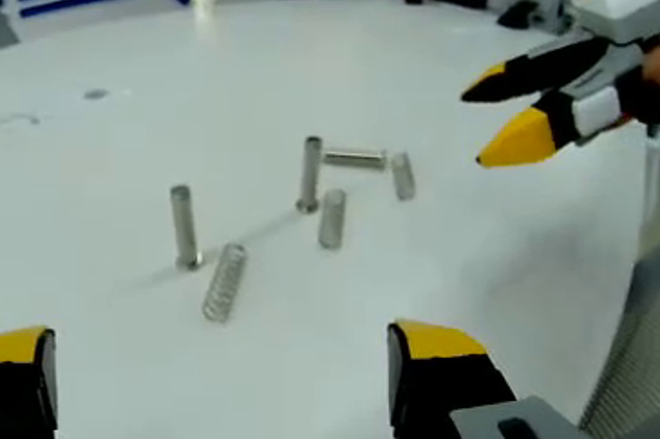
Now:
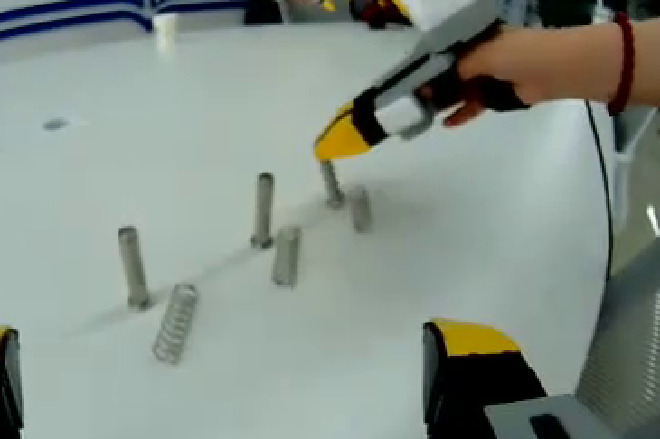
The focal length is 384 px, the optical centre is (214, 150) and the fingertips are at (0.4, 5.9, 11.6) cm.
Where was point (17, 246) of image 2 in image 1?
[62, 212]
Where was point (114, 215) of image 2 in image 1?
[161, 178]
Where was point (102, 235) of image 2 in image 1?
[148, 198]
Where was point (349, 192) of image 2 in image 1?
[392, 159]
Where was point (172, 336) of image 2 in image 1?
[221, 295]
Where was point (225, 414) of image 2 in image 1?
[272, 372]
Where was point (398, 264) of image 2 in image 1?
[438, 231]
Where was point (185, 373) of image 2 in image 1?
[233, 331]
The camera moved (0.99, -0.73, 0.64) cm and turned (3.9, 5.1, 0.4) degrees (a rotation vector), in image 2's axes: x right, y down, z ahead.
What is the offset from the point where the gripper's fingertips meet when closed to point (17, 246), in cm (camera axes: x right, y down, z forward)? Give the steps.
Same point in image 1: (62, 212)
Lens distortion: too large to triangulate
Depth by eye ≈ 27.3 cm
Right of the camera ≈ -15.9 cm
Down from the camera ≈ 7.8 cm
From the fingertips = (right, down, depth) - fingertips = (-15.9, 7.8, 27.3) - (0.4, 5.9, 11.6) = (-16.3, 1.9, 15.7) cm
Is that point where the fingertips would close? no
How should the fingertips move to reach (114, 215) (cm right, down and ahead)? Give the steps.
Same point in image 1: (161, 178)
Lens distortion: too large to triangulate
Depth by eye ≈ 31.5 cm
Right of the camera ≈ -8.4 cm
Down from the camera ≈ 5.6 cm
From the fingertips = (right, down, depth) - fingertips = (-8.4, 5.6, 31.5) - (0.4, 5.9, 11.6) = (-8.8, -0.3, 19.9) cm
Is that point where the fingertips would close? no
